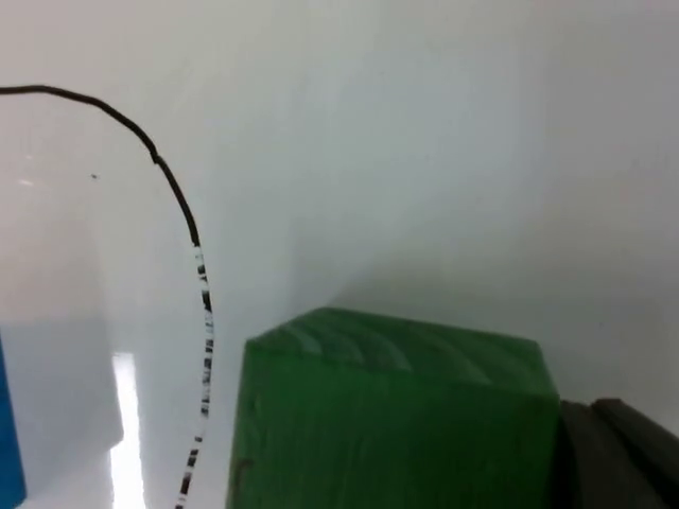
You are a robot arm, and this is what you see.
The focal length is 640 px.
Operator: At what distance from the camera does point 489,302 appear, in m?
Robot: 0.143 m.
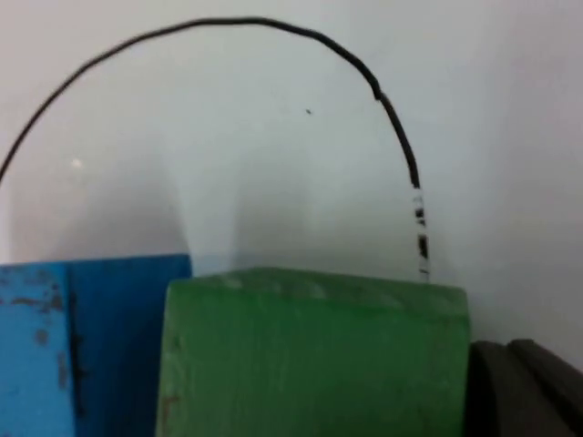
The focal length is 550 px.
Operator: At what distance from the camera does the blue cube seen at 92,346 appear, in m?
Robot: 0.102 m.
